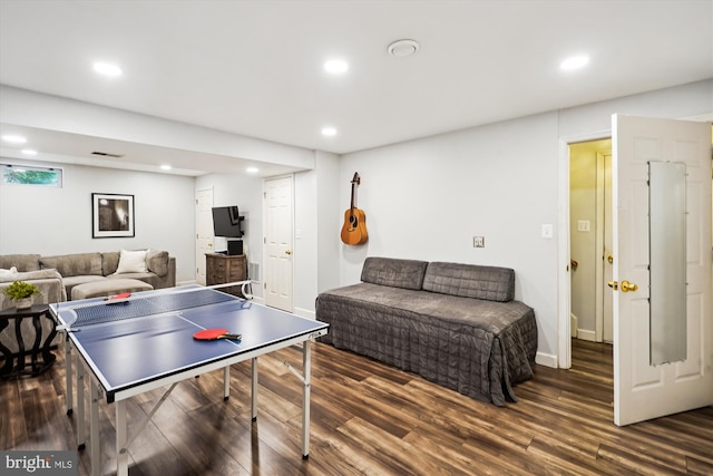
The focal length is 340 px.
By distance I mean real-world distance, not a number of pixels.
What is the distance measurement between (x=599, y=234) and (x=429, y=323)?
236 cm

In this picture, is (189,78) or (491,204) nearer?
(189,78)

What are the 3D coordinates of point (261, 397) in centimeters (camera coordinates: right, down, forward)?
(-74, 124, 267)

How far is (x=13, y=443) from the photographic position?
2.07 m

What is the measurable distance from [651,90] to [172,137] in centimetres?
420

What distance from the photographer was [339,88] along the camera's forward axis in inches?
104

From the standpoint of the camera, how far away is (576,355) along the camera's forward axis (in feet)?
11.4

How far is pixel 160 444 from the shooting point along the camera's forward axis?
2.09 m

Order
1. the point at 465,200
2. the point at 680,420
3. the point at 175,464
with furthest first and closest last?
the point at 465,200 > the point at 680,420 > the point at 175,464

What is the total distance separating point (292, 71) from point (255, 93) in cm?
52

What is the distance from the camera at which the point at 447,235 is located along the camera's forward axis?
154 inches

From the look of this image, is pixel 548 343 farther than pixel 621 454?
Yes

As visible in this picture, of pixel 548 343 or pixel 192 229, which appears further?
pixel 192 229

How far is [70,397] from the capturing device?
2381 mm

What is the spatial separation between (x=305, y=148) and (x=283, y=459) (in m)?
3.67

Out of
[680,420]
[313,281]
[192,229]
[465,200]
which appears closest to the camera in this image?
[680,420]

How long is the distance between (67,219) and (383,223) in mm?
5620

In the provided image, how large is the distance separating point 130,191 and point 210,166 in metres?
3.36

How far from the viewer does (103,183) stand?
6.39 m

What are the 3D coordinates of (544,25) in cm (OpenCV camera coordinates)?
(99, -113, 181)

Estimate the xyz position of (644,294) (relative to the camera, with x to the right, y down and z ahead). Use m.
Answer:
(1.94, 0.38, 2.31)

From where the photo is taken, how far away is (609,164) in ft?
12.3

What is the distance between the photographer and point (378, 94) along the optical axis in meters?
2.75
